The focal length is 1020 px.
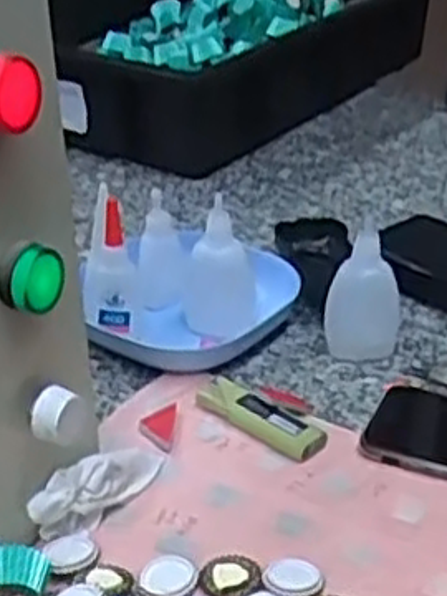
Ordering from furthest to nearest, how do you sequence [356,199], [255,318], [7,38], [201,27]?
1. [201,27]
2. [356,199]
3. [255,318]
4. [7,38]

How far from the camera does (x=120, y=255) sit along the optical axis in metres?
0.644

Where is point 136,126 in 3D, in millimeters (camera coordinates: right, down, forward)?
(-74, -145, 898)

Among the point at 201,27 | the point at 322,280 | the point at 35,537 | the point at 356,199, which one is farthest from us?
the point at 201,27

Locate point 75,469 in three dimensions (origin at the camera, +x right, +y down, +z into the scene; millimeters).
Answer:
(-73, 85, 499)

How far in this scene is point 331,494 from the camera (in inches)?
20.66

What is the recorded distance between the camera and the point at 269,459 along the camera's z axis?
0.551 meters

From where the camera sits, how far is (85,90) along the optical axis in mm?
910

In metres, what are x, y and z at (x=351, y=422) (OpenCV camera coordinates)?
(0.075, 0.073, 0.587)

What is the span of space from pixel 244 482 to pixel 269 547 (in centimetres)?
5.1

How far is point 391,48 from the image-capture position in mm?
1157

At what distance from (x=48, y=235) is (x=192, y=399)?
7.12 inches

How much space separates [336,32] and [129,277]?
62.7cm

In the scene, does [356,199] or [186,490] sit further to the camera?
[356,199]

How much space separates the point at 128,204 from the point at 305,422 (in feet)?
1.194

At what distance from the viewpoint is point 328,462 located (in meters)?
0.546

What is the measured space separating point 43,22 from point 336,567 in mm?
274

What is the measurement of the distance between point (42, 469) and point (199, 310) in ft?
0.723

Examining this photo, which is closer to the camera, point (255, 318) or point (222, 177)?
point (255, 318)

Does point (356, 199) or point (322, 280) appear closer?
point (322, 280)

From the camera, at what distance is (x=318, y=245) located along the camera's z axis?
759 millimetres

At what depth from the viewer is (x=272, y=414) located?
0.568 metres

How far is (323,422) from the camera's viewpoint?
22.86 inches
